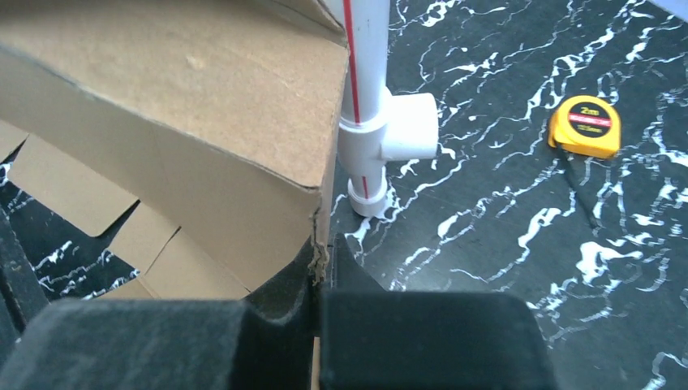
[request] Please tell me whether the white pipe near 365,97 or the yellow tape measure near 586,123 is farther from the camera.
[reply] The yellow tape measure is the more distant one.
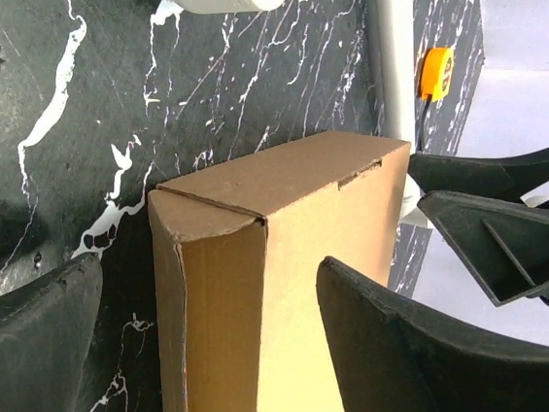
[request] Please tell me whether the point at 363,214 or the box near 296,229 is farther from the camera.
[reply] The point at 363,214 is the more distant one.
